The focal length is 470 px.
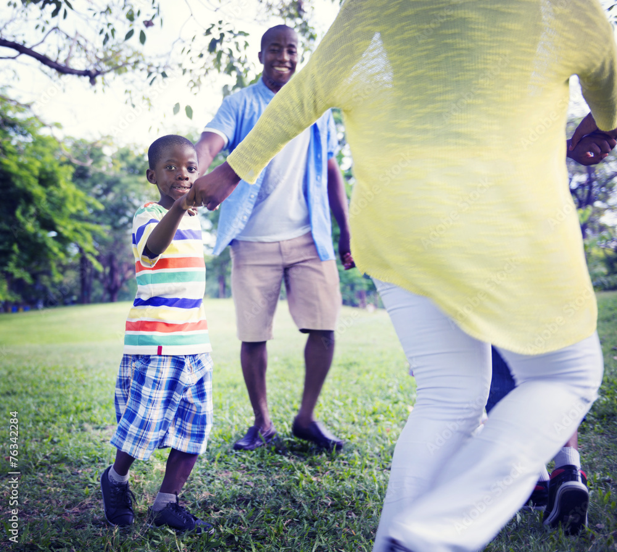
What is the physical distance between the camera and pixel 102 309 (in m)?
21.9

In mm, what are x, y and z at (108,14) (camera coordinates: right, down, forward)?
(-1752, -2286, 4141)

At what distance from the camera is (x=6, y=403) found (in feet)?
14.2

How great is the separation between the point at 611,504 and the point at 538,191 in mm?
1471

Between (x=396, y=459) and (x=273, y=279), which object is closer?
(x=396, y=459)

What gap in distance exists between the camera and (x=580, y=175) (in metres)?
9.62

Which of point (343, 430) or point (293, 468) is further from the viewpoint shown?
point (343, 430)

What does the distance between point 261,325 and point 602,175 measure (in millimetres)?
8920

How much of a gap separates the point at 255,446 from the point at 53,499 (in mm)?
1037

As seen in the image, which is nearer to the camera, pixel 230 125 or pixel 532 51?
pixel 532 51

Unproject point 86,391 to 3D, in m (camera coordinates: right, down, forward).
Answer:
(-2.25, 1.17, 4.78)

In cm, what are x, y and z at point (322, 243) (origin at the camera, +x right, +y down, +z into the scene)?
(8, -19, 279)

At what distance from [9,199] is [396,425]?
21665 mm

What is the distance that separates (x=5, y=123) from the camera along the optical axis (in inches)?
465

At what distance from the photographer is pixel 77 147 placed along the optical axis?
17.4m

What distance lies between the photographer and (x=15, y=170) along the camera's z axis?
684 inches

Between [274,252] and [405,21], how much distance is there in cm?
176

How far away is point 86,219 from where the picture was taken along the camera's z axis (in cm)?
2852

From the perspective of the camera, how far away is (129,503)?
198 cm

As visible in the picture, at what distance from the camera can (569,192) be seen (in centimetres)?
125

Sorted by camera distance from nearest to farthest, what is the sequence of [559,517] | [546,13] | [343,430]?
[546,13] < [559,517] < [343,430]

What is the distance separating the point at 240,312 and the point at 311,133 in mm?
1169

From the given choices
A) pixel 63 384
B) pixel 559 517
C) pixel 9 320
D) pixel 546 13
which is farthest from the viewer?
pixel 9 320
